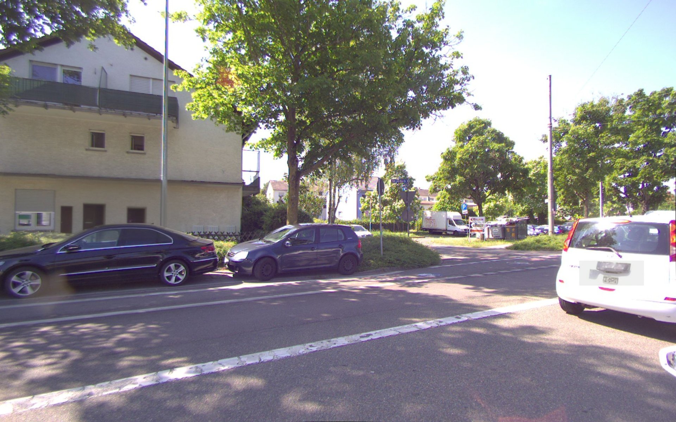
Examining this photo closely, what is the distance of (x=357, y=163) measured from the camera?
64.0 feet

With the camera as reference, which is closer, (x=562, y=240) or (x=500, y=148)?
(x=562, y=240)

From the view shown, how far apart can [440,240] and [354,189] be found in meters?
34.2

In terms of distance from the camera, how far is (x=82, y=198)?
52.0 feet

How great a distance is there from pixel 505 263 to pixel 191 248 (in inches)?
397

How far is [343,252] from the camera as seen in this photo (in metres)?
10.5

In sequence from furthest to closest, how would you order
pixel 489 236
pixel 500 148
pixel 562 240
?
1. pixel 489 236
2. pixel 500 148
3. pixel 562 240

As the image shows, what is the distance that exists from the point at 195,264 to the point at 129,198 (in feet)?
33.9

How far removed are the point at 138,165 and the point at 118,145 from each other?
1.19 meters

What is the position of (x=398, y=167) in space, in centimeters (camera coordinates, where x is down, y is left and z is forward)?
(-586, -759, 4565)

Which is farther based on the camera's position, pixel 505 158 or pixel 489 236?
pixel 489 236

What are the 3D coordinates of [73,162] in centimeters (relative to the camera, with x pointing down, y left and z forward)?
(-222, 1207, 1563)

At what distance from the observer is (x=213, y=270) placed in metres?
10.0

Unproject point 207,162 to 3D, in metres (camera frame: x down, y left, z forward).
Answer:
(-2.51, 6.82, 17.83)

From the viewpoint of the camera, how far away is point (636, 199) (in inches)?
1175

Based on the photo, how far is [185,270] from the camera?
856cm

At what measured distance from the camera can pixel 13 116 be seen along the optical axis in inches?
585

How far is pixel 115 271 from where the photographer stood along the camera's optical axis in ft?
25.4

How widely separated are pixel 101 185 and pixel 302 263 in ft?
39.5

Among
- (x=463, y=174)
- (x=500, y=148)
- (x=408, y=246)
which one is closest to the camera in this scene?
(x=408, y=246)

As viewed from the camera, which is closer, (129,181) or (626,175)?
(129,181)

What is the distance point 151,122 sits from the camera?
16629 millimetres

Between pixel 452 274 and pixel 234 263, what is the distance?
5.95 metres
